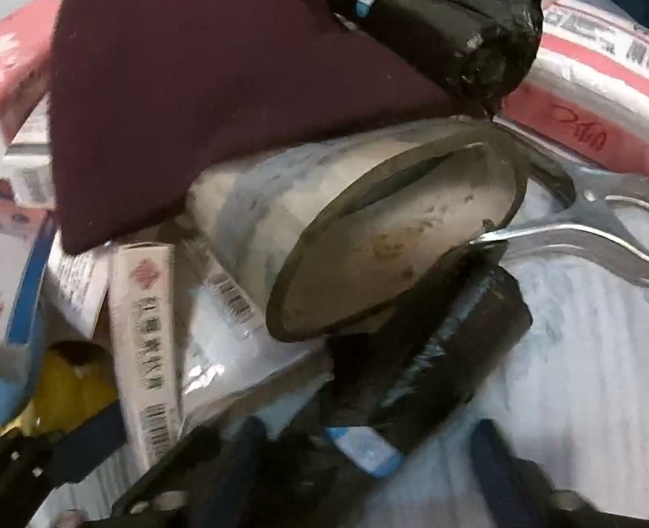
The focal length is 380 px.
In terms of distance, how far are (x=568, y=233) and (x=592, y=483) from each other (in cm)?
9.2

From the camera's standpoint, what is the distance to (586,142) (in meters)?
0.13

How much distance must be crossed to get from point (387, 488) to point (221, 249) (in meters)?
0.10

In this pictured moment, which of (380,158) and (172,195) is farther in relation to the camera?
(172,195)

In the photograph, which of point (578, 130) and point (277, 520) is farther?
point (578, 130)

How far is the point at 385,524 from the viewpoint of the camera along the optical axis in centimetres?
10.7

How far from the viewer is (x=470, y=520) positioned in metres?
0.10

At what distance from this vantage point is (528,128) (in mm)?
150

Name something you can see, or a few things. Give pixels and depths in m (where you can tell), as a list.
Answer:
- metal clip (625, 237): 0.108 m
- maroon cloth (206, 58)
- metal cup (378, 249): 0.143 m
- pink tissue pack (637, 89): 0.100 m

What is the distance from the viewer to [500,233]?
0.12 metres

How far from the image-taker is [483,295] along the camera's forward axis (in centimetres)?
10.2

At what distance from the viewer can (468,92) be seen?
11.1 cm

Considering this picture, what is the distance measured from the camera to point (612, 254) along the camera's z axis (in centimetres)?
11.3

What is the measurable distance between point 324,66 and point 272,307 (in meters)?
0.08

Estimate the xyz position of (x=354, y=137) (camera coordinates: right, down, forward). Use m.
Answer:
(0.007, -0.035, 0.100)

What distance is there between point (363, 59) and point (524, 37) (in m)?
0.06

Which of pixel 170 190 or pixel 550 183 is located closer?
pixel 170 190

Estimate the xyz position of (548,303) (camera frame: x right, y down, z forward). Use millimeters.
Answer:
(82, 12, 123)
